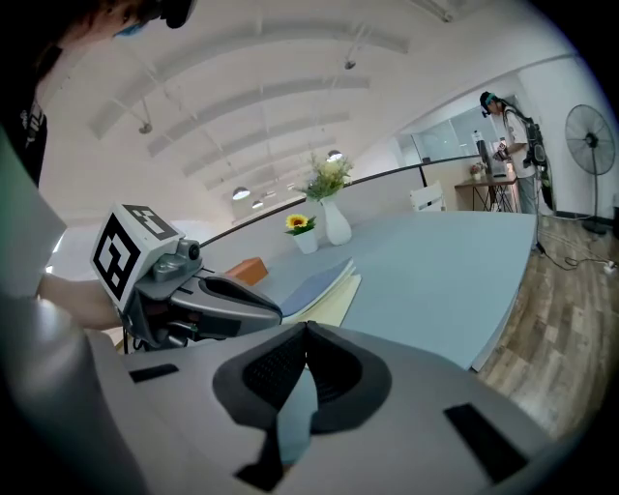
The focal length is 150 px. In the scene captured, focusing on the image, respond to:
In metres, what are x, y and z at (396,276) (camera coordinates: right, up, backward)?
(0.167, -0.051, -0.254)

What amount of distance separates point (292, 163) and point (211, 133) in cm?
292.0

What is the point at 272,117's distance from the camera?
9.199 ft

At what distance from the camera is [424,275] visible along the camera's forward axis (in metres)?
0.221

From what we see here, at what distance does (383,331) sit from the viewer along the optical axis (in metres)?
0.162

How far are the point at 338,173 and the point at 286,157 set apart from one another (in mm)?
5000

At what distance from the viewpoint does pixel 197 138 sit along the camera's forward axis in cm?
234.1

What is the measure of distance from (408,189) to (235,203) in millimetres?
5601

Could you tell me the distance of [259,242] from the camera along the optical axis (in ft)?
2.618

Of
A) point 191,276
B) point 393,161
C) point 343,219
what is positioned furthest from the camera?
point 393,161

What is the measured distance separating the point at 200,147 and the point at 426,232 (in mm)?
4497

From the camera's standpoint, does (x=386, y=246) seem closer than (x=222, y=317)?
No

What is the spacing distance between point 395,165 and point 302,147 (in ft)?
9.878

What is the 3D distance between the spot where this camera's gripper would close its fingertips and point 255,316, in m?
0.041

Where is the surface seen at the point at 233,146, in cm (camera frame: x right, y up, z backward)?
(-201.5, 278.8, -315.5)

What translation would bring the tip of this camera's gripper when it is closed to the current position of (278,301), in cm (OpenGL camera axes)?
(-6.8, -7.0, -23.4)

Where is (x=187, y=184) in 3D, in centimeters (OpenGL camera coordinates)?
(-348.7, 190.5, -324.1)

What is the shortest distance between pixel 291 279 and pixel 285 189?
575.5 cm

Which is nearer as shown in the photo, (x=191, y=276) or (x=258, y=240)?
(x=191, y=276)

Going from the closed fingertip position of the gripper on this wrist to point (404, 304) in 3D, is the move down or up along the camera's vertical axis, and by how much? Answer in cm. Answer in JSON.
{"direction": "down", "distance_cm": 2.7}

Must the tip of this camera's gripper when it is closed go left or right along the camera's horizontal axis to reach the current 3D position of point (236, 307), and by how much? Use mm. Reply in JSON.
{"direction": "left", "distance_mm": 56}

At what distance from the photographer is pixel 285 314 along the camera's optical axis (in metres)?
0.251

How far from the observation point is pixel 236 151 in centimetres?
334.7

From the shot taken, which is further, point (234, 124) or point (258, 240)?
point (234, 124)

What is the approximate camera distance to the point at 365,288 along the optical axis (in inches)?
10.37

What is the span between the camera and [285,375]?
0.244 feet

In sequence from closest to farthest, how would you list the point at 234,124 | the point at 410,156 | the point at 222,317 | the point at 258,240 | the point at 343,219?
the point at 222,317 < the point at 343,219 < the point at 258,240 < the point at 234,124 < the point at 410,156
